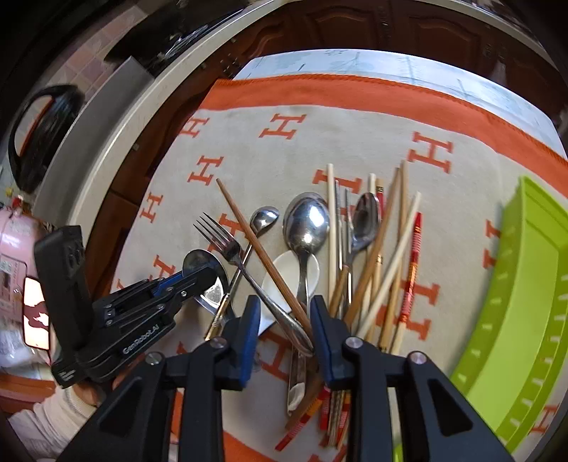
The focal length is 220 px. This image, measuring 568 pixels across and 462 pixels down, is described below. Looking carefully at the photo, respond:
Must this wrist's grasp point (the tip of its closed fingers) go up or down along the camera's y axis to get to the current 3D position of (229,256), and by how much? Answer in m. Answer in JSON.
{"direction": "up", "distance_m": 0.025}

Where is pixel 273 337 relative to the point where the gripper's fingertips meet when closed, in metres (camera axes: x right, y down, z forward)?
(-0.010, 0.039, 0.037)

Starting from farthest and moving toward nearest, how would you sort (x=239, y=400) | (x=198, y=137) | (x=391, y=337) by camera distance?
(x=198, y=137), (x=239, y=400), (x=391, y=337)

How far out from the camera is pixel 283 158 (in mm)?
214

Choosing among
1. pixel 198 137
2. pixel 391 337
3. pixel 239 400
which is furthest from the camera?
pixel 198 137

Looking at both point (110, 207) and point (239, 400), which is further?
point (110, 207)

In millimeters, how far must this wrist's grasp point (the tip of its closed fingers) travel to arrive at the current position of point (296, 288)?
37

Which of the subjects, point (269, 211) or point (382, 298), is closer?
point (382, 298)

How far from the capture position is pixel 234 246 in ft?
0.654

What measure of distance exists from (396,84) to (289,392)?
0.357 m

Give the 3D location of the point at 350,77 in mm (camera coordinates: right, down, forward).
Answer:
(90, -227, 221)

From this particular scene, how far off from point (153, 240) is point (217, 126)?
7.28 inches

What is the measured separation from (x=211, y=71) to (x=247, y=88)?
0.172m

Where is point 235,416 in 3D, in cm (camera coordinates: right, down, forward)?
(-4.6, 16.1, 15.3)

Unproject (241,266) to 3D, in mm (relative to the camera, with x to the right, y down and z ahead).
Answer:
(-39, 20, 192)

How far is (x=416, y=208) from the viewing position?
0.501 feet

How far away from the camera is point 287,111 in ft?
0.772

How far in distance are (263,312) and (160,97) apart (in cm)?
39.3

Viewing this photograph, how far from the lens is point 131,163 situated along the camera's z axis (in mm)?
297

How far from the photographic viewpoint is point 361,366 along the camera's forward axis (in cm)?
6.2

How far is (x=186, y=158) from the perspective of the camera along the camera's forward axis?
275 millimetres

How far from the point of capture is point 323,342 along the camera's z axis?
81 millimetres

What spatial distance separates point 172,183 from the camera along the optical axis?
0.884 ft

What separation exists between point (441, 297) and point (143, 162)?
46.5 cm

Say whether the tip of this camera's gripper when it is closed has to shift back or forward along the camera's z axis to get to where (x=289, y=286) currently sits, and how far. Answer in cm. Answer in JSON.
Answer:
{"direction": "forward", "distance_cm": 3.7}
